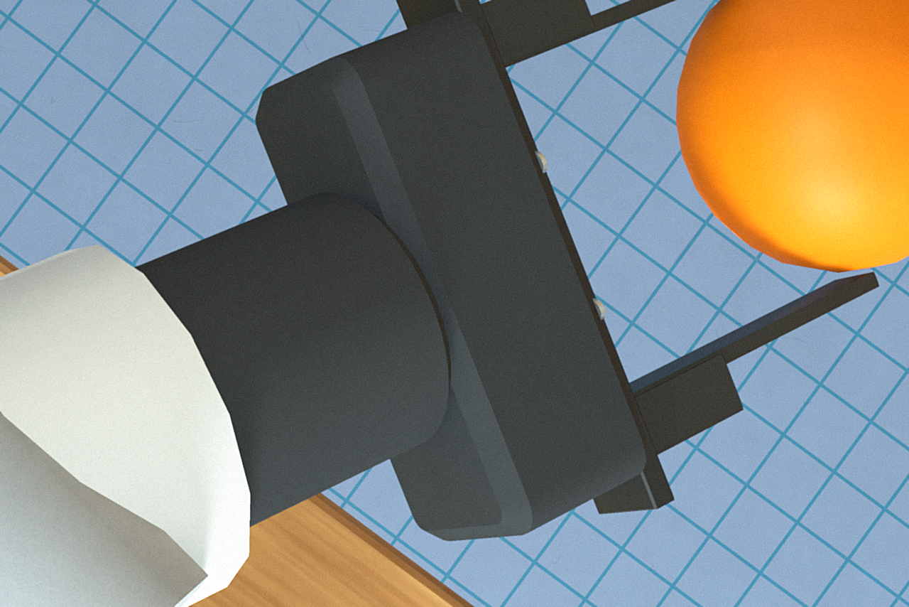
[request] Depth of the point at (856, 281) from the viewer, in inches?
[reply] 22.3 inches
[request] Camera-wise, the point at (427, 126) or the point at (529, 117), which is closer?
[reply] The point at (427, 126)
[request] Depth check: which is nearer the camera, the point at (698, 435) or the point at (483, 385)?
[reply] The point at (483, 385)
